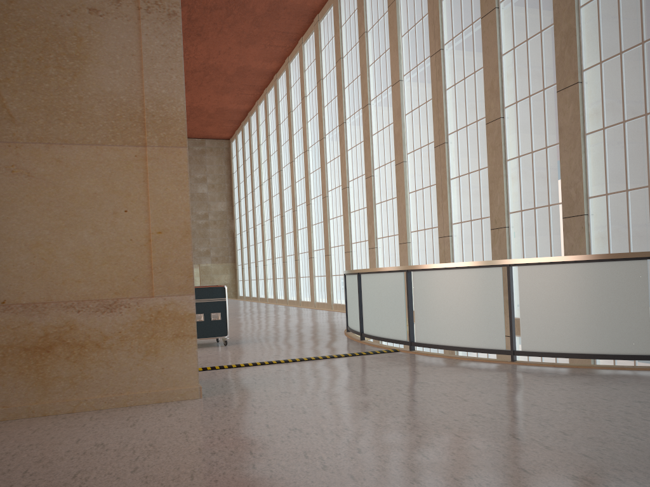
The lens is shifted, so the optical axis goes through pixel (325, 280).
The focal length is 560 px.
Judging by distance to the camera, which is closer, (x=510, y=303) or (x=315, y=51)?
(x=510, y=303)

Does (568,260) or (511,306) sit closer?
(568,260)

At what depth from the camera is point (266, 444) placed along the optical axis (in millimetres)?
5514

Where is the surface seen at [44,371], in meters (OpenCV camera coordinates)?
(-3.62, 1.17, 7.23)

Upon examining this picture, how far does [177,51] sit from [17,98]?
2165 mm

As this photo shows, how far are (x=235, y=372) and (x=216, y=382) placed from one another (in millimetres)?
930

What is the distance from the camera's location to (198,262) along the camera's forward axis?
60.9 m

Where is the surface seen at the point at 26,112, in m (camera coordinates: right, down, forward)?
(-3.84, -2.16, 7.22)

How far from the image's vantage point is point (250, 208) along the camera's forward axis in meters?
54.4

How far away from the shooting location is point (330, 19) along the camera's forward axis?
1259 inches

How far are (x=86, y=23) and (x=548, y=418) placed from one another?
7.55 meters

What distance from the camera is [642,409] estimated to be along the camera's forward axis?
6155mm

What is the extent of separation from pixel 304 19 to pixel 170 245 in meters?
30.5

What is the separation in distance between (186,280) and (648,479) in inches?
231

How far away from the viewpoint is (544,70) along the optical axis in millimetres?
16188

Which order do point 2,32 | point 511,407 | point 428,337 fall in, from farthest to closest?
point 428,337
point 2,32
point 511,407

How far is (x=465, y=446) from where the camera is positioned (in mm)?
5139

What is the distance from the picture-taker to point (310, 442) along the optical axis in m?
5.49

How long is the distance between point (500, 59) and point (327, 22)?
1744 cm

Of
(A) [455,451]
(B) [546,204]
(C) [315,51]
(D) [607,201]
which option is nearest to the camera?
(A) [455,451]

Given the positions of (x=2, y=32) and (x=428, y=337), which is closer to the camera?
(x=2, y=32)

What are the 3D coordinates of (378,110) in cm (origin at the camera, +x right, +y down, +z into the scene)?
(254, -807, 2661)

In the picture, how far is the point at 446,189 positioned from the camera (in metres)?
21.1
